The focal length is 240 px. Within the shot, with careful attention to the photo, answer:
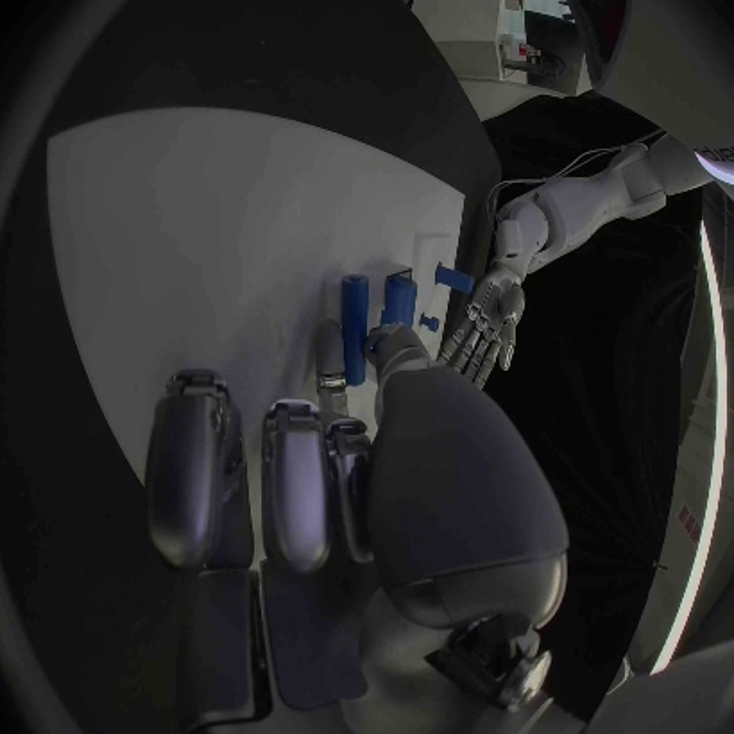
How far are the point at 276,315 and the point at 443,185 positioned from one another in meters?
0.223

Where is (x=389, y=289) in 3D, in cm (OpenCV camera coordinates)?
(1.4, -4.1, 15.7)

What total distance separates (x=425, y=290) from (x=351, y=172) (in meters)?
0.143

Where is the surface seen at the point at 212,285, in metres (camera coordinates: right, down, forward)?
(-0.059, -0.026, 0.081)

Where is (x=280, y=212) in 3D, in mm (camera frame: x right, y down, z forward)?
(-39, -56, 97)

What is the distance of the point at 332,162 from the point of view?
0.363 feet

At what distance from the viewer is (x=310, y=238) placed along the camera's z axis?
0.116 metres

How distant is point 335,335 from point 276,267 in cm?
4.3

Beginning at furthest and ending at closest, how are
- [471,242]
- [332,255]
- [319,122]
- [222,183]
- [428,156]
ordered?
[471,242] → [428,156] → [332,255] → [319,122] → [222,183]

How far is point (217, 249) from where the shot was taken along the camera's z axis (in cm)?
7.9

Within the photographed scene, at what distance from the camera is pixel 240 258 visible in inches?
3.47

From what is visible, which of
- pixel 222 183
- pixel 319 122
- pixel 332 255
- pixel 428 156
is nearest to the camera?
pixel 222 183

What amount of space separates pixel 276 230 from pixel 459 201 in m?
0.285

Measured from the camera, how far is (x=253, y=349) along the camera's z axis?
105 millimetres

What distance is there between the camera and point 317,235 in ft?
0.388

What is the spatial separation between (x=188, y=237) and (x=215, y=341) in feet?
0.112

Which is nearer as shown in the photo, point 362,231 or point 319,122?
point 319,122

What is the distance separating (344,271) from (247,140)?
81 millimetres

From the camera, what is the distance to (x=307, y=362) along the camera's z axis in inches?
5.38

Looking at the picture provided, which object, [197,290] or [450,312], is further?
[450,312]

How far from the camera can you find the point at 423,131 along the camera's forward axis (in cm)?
17.1

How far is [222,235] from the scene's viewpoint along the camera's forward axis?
0.079m

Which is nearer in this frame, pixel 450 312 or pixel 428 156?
pixel 428 156
